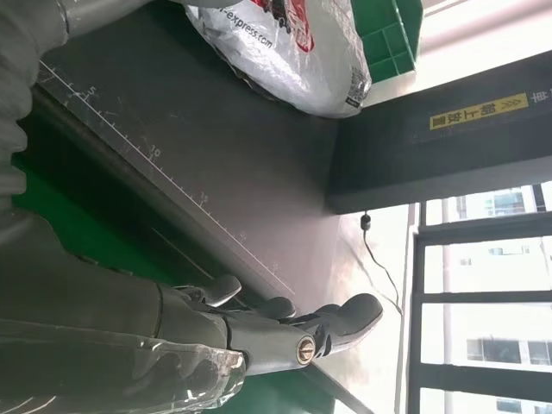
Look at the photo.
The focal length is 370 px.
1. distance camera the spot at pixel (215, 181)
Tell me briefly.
From where the picture was taken, the spot at pixel (215, 181) is about 28.8 cm away.
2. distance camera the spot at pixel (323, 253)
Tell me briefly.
From where the picture was taken, the spot at pixel (323, 253) is about 41.2 cm away.
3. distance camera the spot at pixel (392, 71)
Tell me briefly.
From where the picture was taken, the spot at pixel (392, 71) is about 62.1 cm away.
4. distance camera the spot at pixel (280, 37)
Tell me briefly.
From where the picture was taken, the spot at pixel (280, 37) is about 29.2 cm away.
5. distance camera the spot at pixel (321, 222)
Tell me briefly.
From where the picture was taken, the spot at pixel (321, 222) is about 41.7 cm away.
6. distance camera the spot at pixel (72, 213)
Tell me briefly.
From where the picture was taken, the spot at pixel (72, 213) is about 27.6 cm away.
